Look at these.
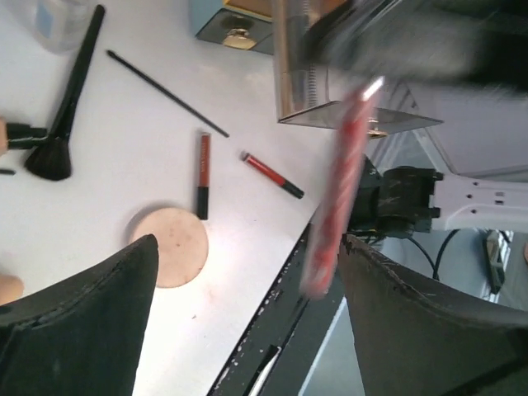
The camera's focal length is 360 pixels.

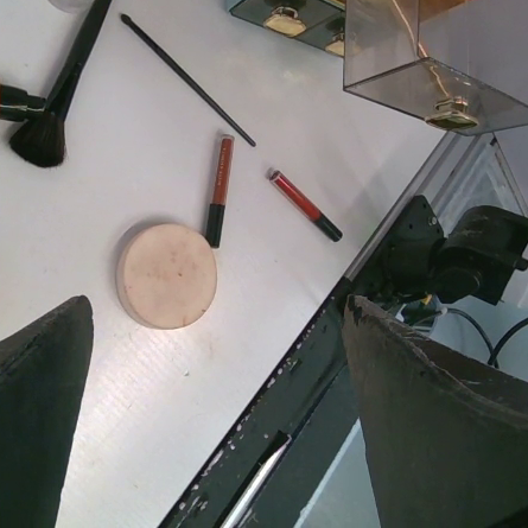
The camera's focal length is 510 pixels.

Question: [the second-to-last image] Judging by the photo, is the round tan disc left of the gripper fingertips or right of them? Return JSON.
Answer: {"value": "left"}

